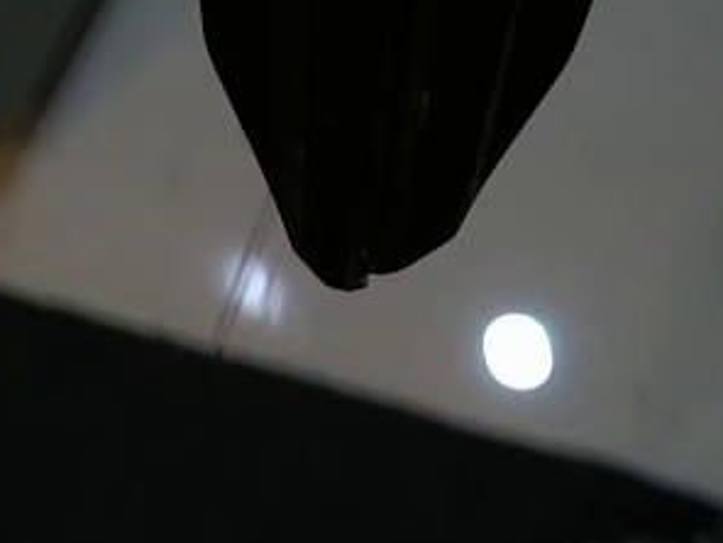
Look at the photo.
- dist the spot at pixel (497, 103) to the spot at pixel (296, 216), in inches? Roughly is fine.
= 1
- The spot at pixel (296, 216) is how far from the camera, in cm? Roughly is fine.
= 10
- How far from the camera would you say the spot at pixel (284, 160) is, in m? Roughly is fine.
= 0.10
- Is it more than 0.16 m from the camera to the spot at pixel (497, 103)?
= No
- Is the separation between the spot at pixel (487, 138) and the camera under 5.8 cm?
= No
